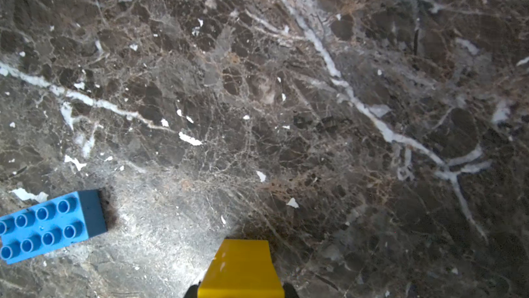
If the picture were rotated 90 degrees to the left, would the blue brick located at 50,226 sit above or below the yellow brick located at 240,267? Below
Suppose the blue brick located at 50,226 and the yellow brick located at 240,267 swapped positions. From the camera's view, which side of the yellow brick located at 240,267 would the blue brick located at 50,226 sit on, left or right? Right
